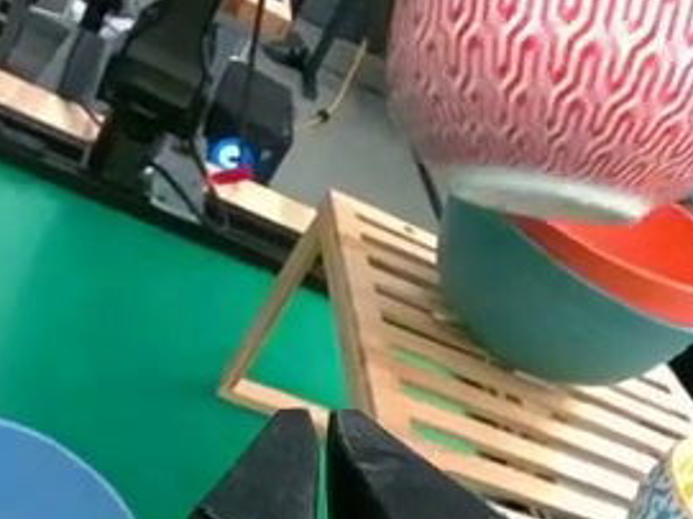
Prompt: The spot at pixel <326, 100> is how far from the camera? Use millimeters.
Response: 4523

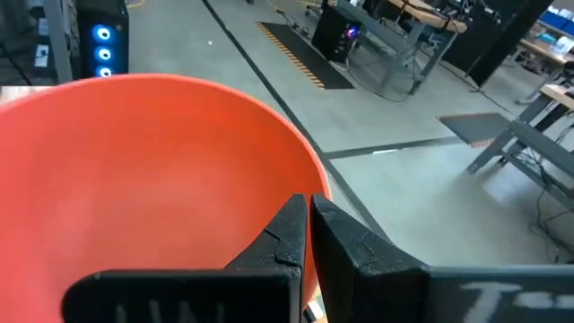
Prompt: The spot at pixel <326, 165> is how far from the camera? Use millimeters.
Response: 1920

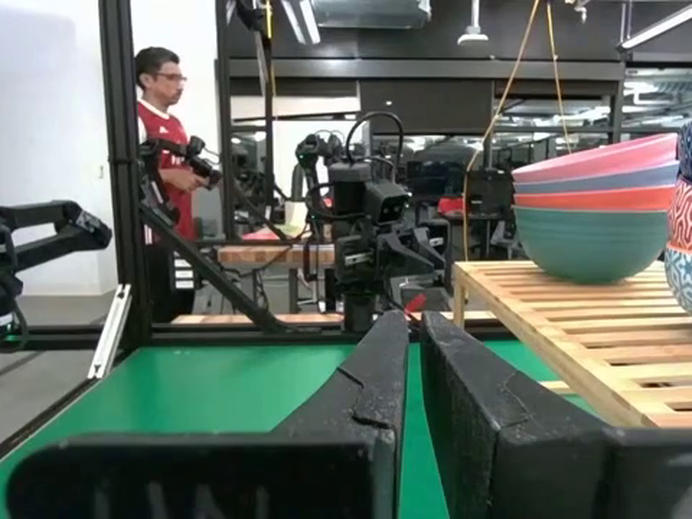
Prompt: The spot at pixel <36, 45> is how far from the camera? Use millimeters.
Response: 3371

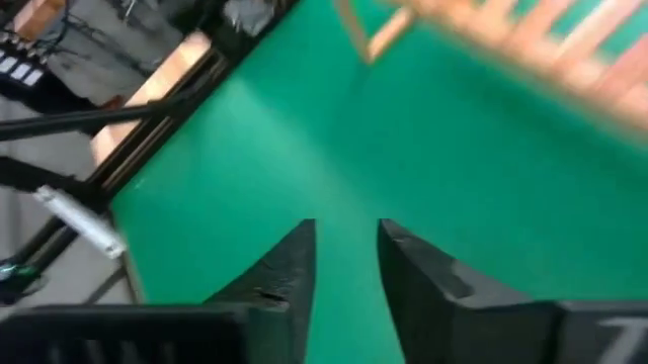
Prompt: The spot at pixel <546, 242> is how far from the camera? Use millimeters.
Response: 293

